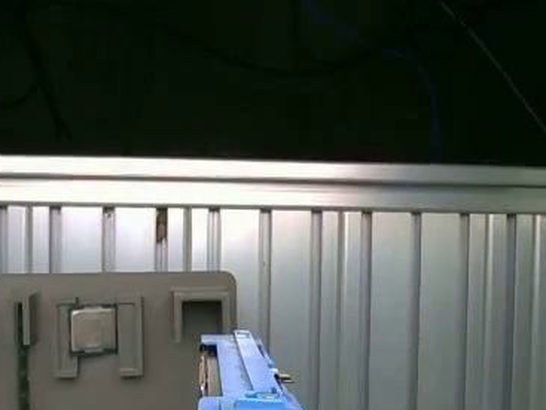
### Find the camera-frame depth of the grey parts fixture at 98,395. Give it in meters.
0.413

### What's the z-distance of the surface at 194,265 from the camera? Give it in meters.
0.441

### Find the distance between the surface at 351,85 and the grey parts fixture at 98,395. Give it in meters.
1.065

